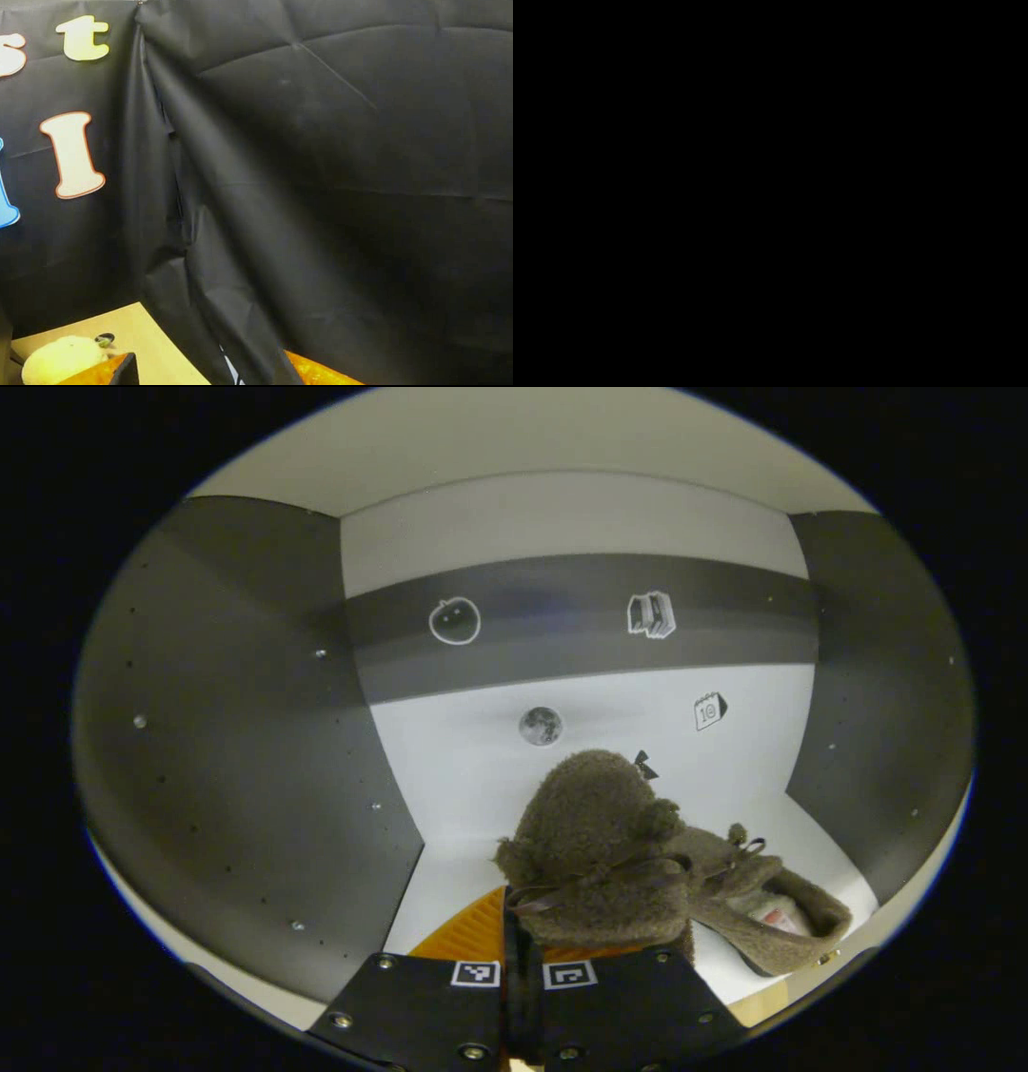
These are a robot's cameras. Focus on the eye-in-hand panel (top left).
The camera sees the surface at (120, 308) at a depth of 72.4cm.
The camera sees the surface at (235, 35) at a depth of 64.0cm.
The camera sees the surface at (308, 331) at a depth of 64.7cm.
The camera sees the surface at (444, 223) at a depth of 45.4cm.
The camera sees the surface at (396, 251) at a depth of 52.6cm.
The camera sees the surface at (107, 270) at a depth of 82.7cm.
